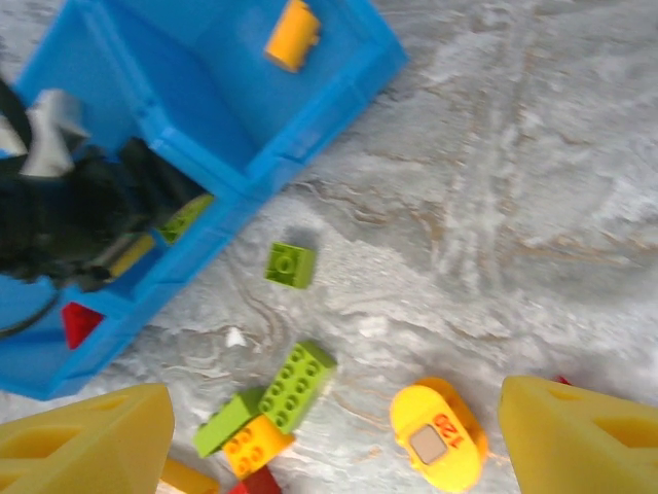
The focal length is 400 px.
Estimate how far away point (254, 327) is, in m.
0.349
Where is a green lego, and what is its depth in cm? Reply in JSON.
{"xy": [296, 383], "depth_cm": 29.6}
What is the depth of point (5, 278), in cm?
40.4
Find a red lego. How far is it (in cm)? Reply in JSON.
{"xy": [77, 321], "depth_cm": 36.0}
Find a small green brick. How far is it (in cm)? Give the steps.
Position in the image: (290, 263)
Opposite edges: (268, 261), (314, 271)
Size in the image = sqrt((314 - 268)^2 + (271 - 261)^2) = 47 px
True size: about 3.8 cm
Distance from the camera = focal length * true size / size in the image = 400 * 3.8 / 47 = 32.3 cm
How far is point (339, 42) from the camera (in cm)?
33.3
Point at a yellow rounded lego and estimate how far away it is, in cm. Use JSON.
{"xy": [437, 432], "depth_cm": 23.7}
